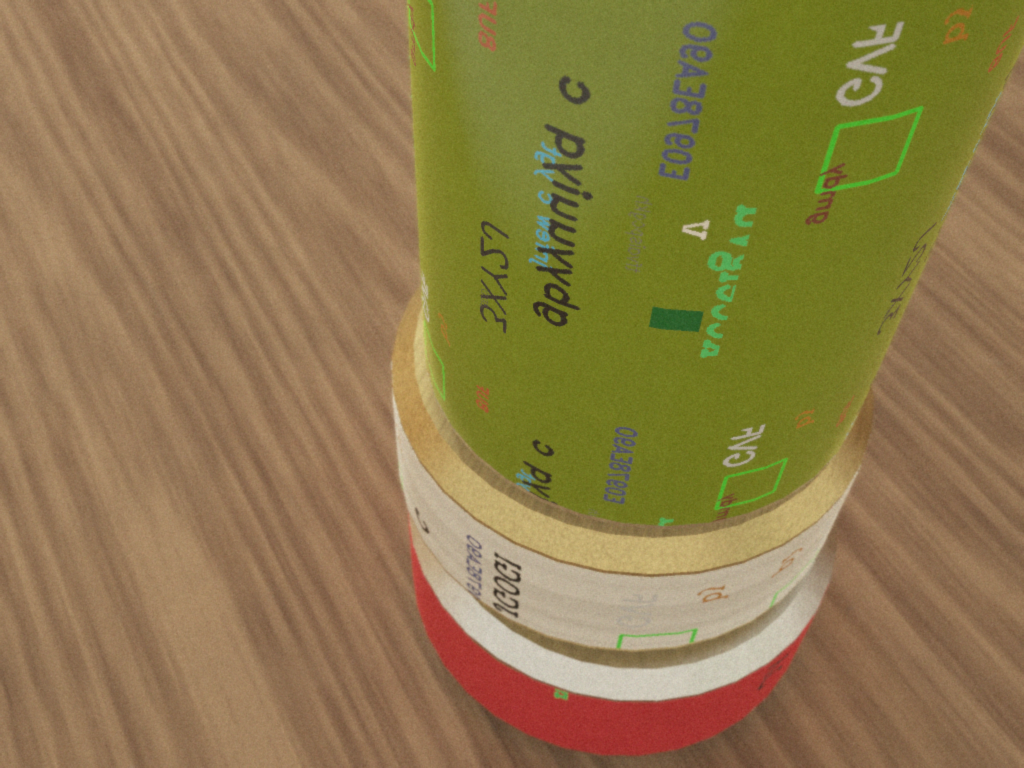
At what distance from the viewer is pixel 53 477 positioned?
25.7 centimetres

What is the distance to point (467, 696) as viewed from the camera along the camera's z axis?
22.6cm

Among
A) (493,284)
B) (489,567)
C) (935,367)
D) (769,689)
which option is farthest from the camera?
(935,367)

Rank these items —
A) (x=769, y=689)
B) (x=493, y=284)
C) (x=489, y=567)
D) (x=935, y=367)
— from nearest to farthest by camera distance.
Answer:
(x=493, y=284) < (x=489, y=567) < (x=769, y=689) < (x=935, y=367)

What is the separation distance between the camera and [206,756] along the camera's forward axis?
0.217 metres

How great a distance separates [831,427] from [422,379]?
68 mm

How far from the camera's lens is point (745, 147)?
0.361 ft

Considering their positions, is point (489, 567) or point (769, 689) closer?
point (489, 567)

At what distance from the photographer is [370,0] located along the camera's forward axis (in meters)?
0.383

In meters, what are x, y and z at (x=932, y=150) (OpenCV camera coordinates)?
(0.045, -0.025, 0.118)

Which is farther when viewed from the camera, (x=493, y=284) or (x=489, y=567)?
(x=489, y=567)

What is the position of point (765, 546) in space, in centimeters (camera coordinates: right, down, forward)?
(4.0, 2.5, 17.3)

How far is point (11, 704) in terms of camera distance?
0.222 m

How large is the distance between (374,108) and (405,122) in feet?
0.039

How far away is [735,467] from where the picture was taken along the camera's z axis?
15.5 cm

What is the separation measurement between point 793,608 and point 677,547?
0.045m

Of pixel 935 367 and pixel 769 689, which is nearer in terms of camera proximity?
pixel 769 689

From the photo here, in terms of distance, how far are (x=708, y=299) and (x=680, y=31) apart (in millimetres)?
35

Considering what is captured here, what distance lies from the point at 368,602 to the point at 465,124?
139 mm

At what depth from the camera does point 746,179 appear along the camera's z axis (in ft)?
0.371

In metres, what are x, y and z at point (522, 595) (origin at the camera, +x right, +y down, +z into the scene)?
(0.002, 0.035, 0.185)

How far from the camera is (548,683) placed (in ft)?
0.642
